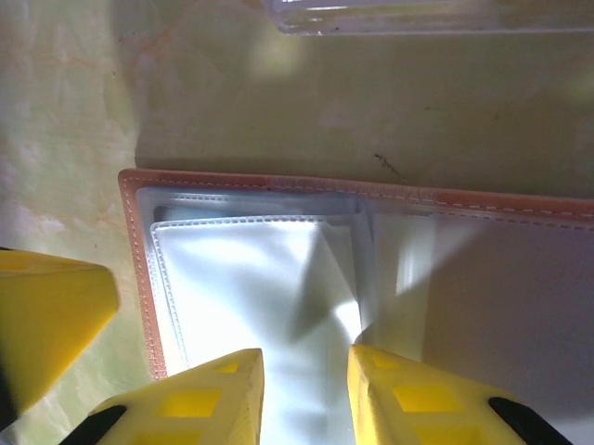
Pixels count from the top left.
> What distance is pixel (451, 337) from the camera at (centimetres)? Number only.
9
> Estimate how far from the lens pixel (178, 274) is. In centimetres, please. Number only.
11
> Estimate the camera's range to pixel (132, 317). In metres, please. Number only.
0.15
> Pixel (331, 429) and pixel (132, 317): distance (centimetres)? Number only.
9
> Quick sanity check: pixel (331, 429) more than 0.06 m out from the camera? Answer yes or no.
yes
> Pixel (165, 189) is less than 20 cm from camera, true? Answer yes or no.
yes
